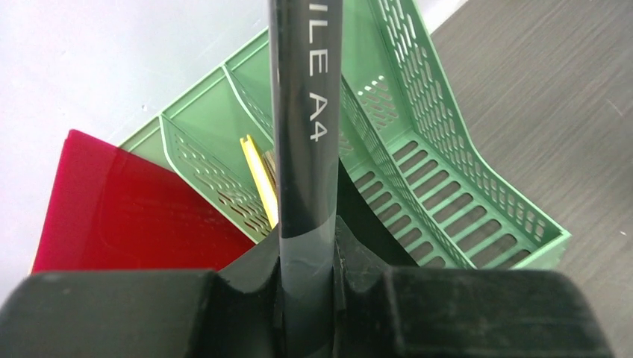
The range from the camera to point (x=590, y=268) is 13.0 inches.
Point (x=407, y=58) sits 13.1 inches from the camera.
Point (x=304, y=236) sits 3.0 inches from the camera.
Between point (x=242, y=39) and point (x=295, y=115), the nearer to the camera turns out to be point (x=295, y=115).
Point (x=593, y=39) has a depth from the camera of 17.8 inches.
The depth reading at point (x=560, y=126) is 16.3 inches.
